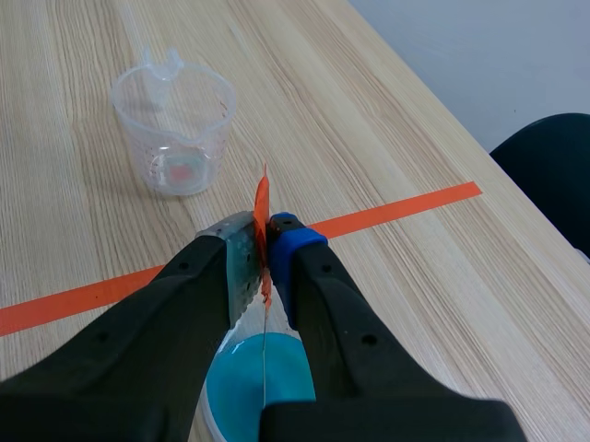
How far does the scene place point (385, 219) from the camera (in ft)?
1.22

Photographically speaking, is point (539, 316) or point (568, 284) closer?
point (539, 316)

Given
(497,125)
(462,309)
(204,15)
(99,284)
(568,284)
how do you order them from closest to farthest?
(99,284)
(462,309)
(568,284)
(204,15)
(497,125)

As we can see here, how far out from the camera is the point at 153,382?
69 mm

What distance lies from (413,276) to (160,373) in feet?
0.99

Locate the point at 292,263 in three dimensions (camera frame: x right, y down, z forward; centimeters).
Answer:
(-0.2, 1.3, 10.2)

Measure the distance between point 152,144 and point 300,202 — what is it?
150mm

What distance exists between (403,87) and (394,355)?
52.9 centimetres

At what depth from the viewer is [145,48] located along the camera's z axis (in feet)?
1.45

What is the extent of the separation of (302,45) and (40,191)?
395 mm

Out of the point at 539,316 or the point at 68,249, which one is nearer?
the point at 68,249

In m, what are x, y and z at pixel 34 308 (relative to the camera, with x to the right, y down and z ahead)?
(-0.187, 0.063, 0.251)

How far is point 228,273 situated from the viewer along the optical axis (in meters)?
0.10

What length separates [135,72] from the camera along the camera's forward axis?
28.8 centimetres

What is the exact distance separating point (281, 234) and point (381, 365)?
54mm

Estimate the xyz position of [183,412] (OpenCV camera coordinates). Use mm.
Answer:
(-27, 45, 82)

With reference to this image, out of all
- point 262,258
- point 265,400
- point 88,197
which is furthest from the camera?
point 88,197

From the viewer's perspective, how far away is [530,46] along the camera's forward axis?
2.645 feet

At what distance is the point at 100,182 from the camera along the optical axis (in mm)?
320

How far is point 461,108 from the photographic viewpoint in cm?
95.5

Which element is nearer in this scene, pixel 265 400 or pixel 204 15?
pixel 265 400

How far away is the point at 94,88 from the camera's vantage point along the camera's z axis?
0.38 meters

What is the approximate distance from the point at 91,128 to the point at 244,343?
26.3 cm
